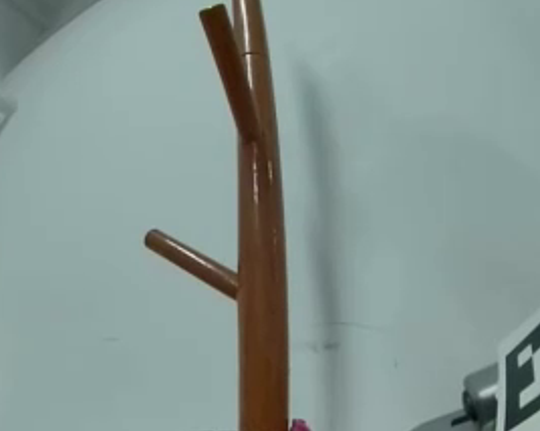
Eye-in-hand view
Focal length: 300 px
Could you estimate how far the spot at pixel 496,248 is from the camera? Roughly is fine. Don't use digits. thirty-nine centimetres
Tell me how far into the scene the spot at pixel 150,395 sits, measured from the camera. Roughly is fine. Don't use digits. forty-three centimetres
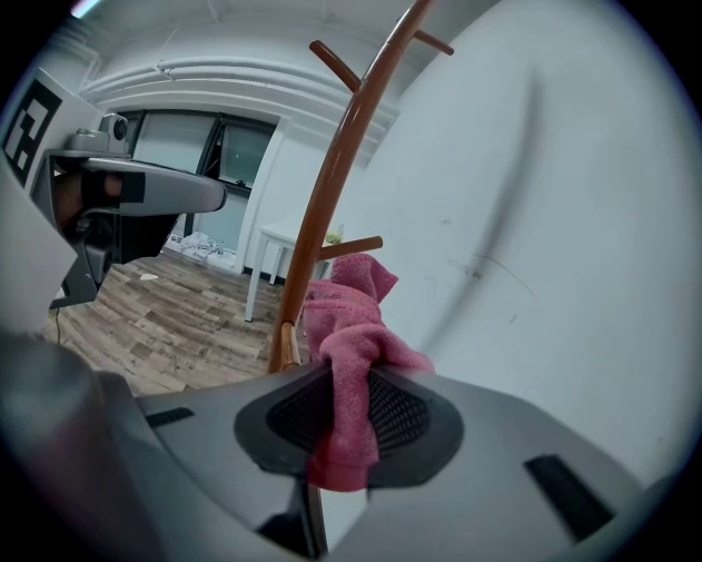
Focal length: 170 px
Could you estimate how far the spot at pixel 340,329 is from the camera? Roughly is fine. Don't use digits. ten centimetres
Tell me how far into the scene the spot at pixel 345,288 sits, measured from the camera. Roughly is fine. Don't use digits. eleven centimetres
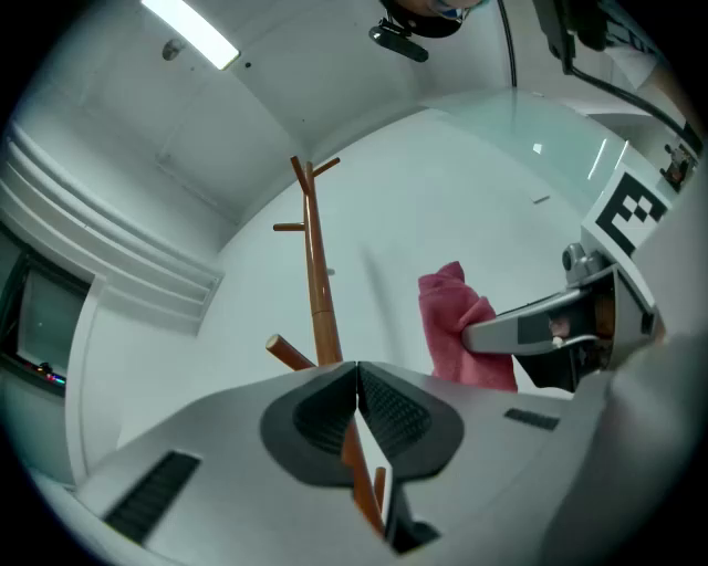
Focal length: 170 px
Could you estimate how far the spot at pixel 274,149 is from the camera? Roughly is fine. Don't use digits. one hundred fifty-seven centimetres
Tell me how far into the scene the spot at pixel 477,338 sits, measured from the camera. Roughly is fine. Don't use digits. thirteen centimetres
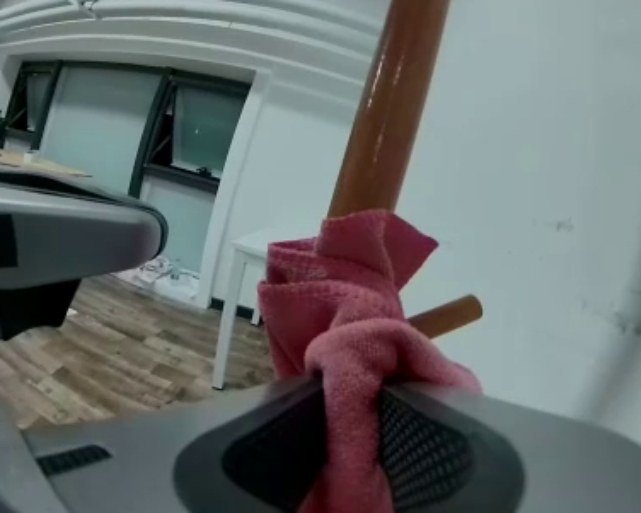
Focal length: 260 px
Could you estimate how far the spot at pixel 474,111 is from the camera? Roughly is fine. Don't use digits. fifty-one centimetres
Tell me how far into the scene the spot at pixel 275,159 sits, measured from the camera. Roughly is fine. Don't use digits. one hundred eighty-five centimetres
